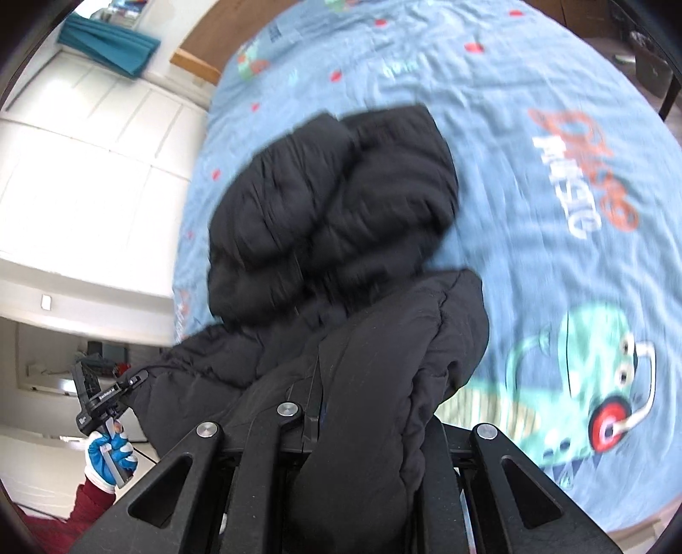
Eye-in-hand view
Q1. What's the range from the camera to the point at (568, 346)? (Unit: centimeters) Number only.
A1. 16.3

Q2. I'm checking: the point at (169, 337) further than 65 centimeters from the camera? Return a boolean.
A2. true

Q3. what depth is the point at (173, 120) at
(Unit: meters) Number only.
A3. 1.211

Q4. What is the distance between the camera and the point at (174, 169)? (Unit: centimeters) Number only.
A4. 122.1

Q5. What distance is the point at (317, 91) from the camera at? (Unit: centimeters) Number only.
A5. 49.2

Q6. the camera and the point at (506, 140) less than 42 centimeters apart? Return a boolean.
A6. true

